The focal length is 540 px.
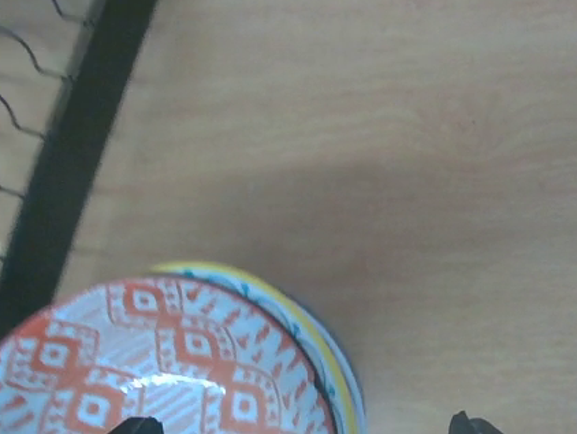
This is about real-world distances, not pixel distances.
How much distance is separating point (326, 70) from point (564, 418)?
0.236 m

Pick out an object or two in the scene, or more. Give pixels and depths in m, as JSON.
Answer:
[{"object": "red-and-white patterned bowl", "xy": [205, 412], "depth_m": 0.198}]

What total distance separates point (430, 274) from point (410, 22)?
15.1cm

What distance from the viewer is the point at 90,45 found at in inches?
10.35

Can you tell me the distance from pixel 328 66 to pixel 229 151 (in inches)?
3.07

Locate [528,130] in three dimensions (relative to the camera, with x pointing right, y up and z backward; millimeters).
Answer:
(138, 49, -309)

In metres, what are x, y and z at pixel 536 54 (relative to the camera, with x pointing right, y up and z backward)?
(0.146, 0.096, -0.318)

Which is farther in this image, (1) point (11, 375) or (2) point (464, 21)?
(2) point (464, 21)

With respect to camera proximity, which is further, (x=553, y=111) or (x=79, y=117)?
(x=553, y=111)

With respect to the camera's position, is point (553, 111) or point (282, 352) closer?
point (282, 352)

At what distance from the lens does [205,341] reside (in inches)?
7.62

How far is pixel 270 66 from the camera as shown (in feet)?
1.078

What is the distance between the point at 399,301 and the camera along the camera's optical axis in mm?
294

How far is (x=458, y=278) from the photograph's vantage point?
0.964ft

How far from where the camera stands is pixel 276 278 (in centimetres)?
30.1

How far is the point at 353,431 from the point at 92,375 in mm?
100

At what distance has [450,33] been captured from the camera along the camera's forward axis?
12.79 inches

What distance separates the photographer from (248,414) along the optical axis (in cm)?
19.3
